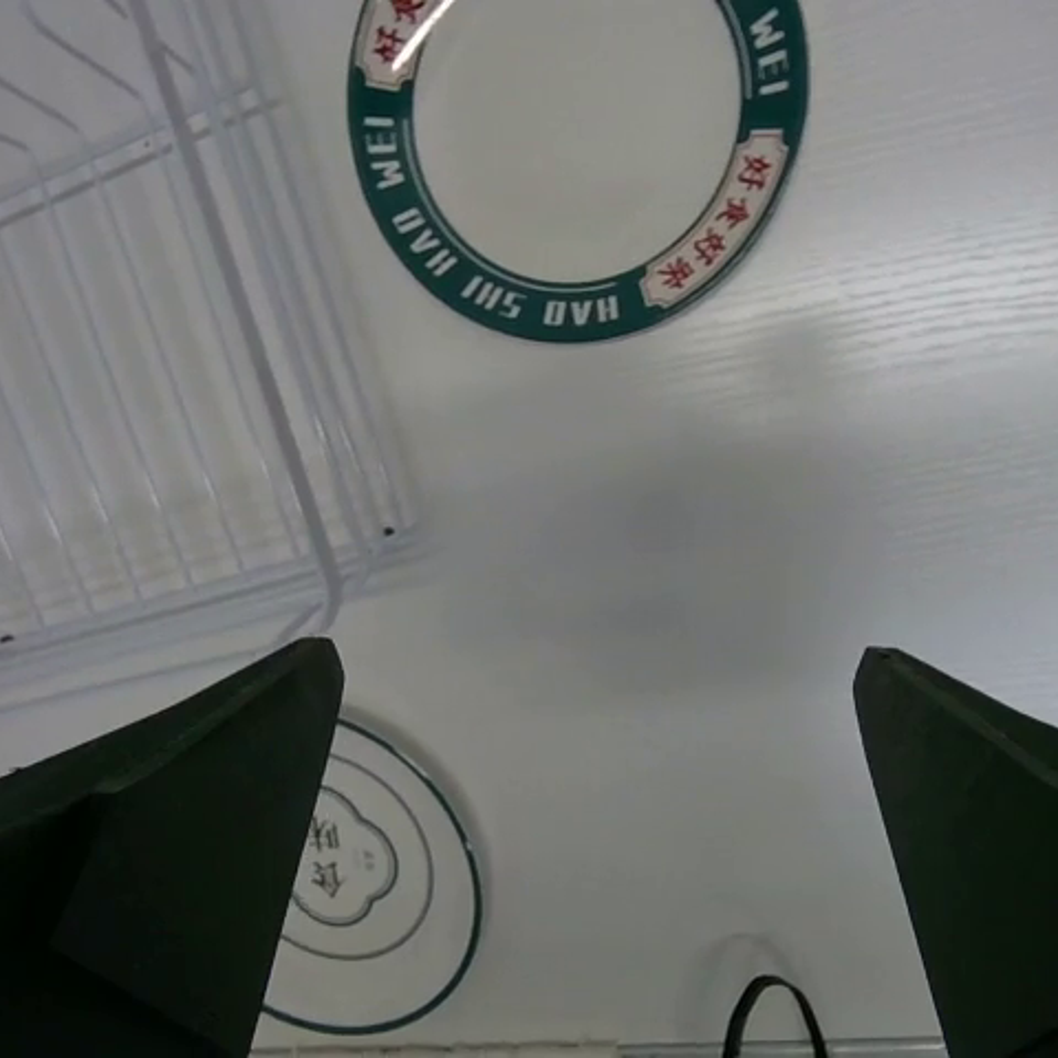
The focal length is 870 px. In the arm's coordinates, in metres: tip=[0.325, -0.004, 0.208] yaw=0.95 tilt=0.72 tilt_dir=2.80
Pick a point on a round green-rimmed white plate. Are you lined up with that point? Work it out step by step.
Round green-rimmed white plate: at (574, 164)
Going straight down, the gripper lands at: (717, 502)
Gap right in the image ≈ -0.060 m
Gap up in the image ≈ 0.137 m
Image right, in the arm's axes = (cos(yaw), sin(yaw)) = (cos(0.95), sin(0.95)) = (0.582, 0.813)
Image up, in the arm's axes = (-sin(yaw), cos(yaw)) = (-0.813, 0.582)
Move = gap right × image right + gap up × image up = -0.060 × (0.582, 0.813) + 0.137 × (-0.813, 0.582) = (-0.146, 0.031) m
New position = tip + move = (0.325, -0.004) + (-0.146, 0.031) = (0.179, 0.027) m
Distance to move = √((-0.146)² + 0.031²) = 0.149 m
Lined up (within 0.02 m)? 0.149 ≥ 0.02, so no
